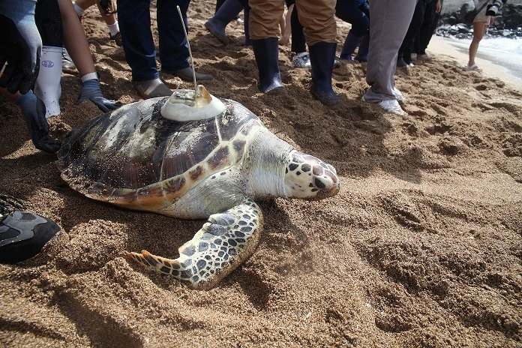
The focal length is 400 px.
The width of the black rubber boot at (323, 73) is 9 centimetres.
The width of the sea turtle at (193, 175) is 52 centimetres.
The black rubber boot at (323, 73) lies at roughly 194 centimetres from the camera.
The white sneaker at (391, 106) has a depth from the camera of 191 centimetres.
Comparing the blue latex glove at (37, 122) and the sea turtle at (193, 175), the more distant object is the blue latex glove.
